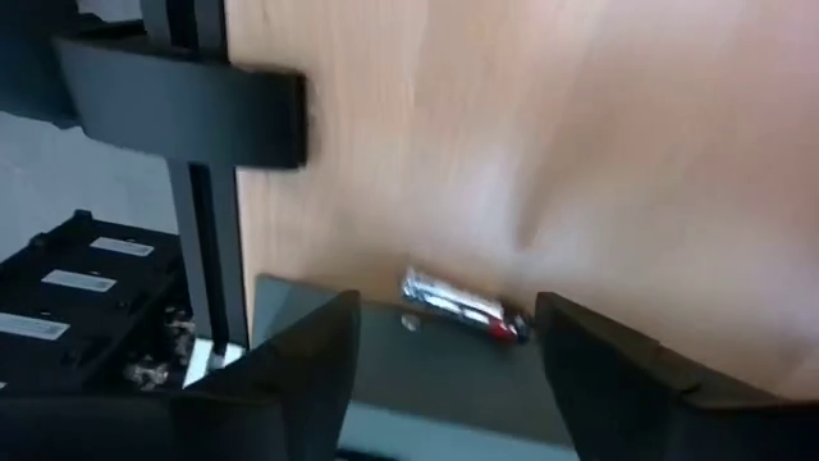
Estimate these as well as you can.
Looking at the image, does the black frame rail near (211, 192) sit to the right of the end effector? Reply YES or NO.
=> NO
How far sideways must you move the gripper to be aligned with the grey plate near (422, 397)? Use a full sentence.
=> The left/right displacement of the grey plate near (422, 397) relative to the tool tip is 7 mm left.
How far does the hand have to reach forward to get level with the black frame rail near (211, 192)? Use a full sentence.
=> The gripper's remaining advance to be level with the black frame rail near (211, 192) is 13 mm.
In image space from the wrist cam, does the gripper go up or down toward the grey plate near (422, 397)? Use a full sentence.
=> In the gripper's camera frame, the direction toward the grey plate near (422, 397) is down.
